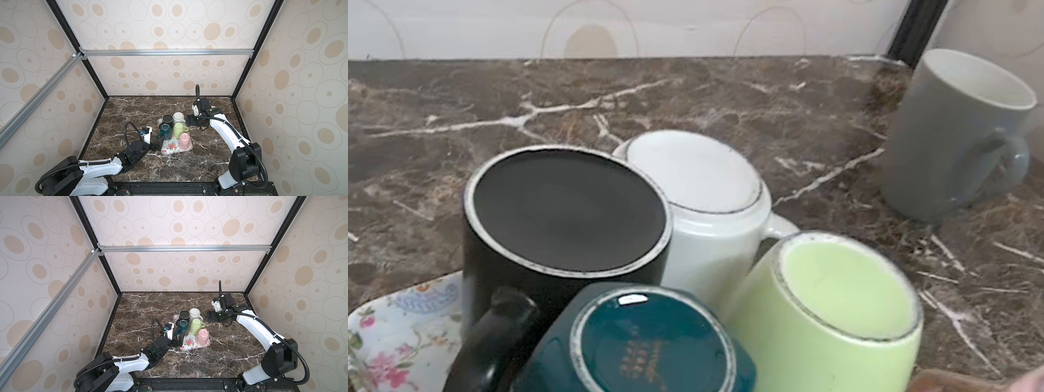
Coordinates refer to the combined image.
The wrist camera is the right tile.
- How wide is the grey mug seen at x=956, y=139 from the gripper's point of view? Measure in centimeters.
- 9.6 cm.
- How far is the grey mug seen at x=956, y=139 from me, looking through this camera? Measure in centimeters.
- 43.2 cm.
